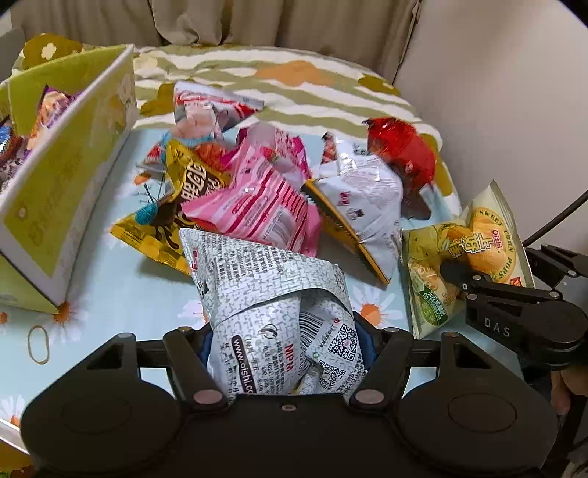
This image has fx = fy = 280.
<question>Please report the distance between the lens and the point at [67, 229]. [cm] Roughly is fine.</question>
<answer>18</answer>
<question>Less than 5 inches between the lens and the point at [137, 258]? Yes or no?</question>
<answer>no</answer>
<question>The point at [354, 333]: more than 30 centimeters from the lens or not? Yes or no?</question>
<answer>no</answer>
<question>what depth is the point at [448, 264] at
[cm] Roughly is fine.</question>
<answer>20</answer>
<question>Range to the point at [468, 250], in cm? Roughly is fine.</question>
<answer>18</answer>
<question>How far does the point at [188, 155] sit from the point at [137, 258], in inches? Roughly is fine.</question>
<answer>4</answer>
